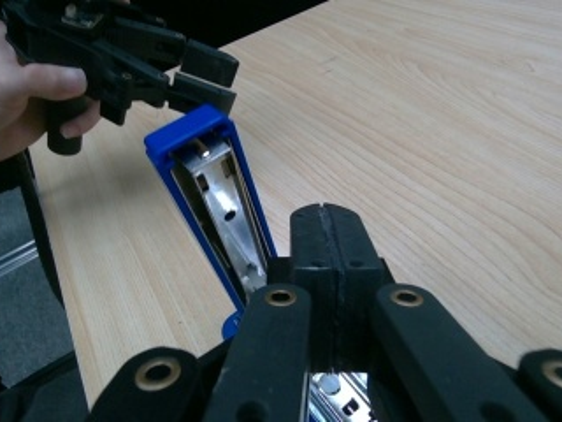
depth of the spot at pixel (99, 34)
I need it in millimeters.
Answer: ~238 mm
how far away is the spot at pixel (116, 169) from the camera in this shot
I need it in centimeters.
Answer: ~34.7 cm
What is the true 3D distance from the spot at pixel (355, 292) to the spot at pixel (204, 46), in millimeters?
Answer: ~256 mm
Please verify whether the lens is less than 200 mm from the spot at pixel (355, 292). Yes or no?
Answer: yes
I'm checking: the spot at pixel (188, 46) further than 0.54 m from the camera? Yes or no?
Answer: no
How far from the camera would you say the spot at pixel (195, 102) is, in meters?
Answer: ~0.247 m
